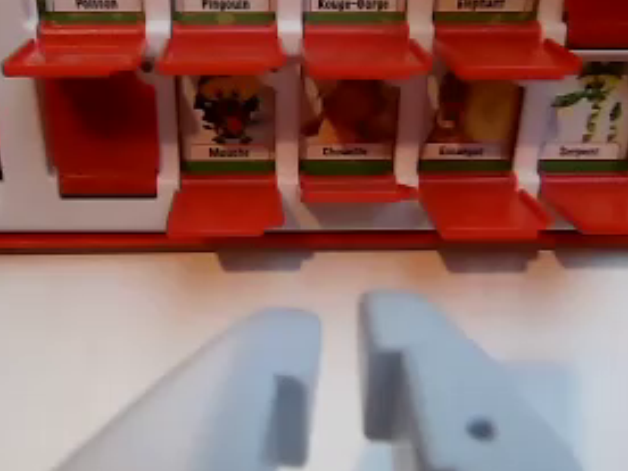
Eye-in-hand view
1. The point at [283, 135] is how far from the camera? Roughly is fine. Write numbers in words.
Twenty centimetres.
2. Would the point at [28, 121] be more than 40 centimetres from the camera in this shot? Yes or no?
No.
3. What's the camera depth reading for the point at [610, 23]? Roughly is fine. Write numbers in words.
Nineteen centimetres.
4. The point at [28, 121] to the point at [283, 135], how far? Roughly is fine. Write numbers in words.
Six centimetres.
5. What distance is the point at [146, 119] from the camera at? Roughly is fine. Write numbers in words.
Twenty centimetres.
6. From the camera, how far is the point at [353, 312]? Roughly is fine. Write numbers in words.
Twenty-two centimetres.
